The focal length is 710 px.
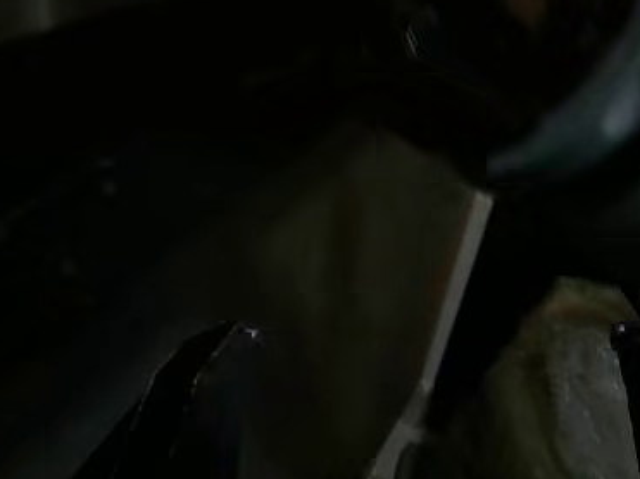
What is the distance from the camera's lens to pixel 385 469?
855 millimetres

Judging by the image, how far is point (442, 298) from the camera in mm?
833

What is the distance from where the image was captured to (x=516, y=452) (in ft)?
2.058

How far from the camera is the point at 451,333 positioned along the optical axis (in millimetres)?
855

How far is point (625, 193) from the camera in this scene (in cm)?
16.7
